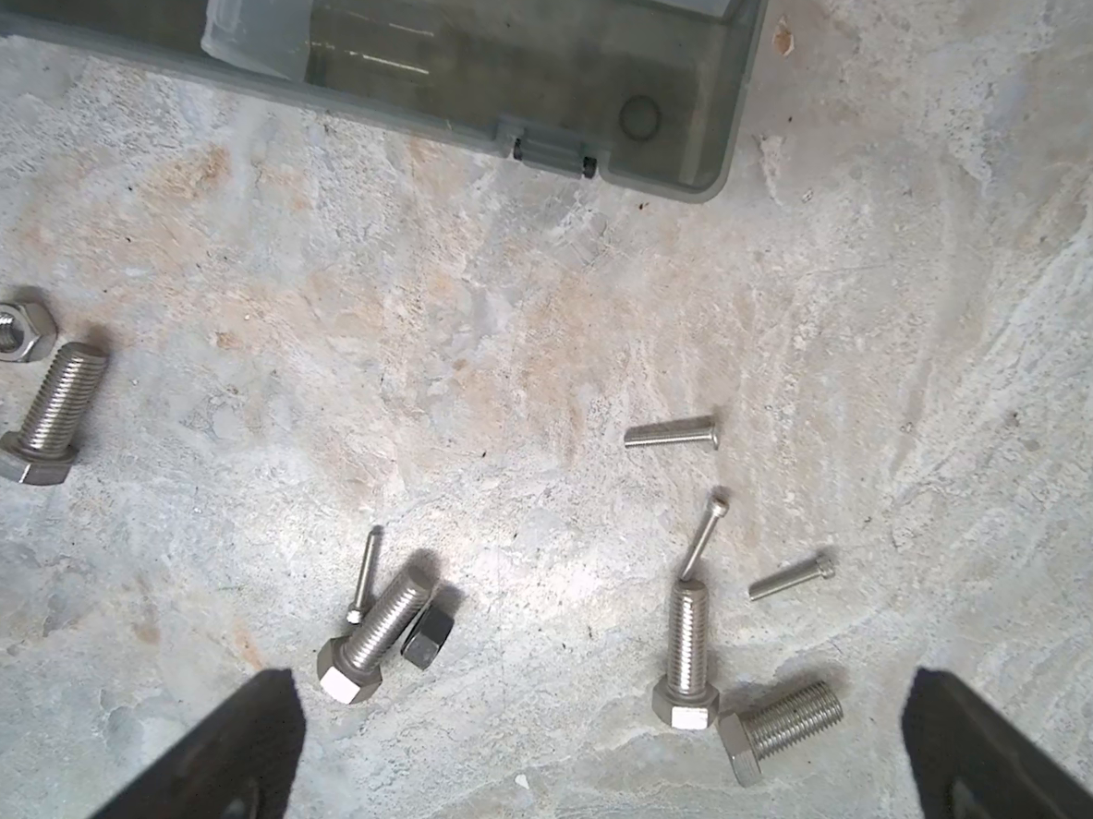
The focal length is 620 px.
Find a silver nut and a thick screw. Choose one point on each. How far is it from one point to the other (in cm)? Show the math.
Silver nut: at (16, 326), depth ≈ 24.5 cm
Thick screw: at (755, 734), depth ≈ 25.0 cm
Offset in the image plane ≈ 33.1 cm
Depth offset = 25.0 - 24.5 = 0.5 cm
Straight-line distance = √(offset in the image plane² + depth offset²) = √(33.1² + 0.5²) = 33.1 cm
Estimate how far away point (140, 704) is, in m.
0.267
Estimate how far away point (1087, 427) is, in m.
0.247
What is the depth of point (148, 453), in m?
0.253
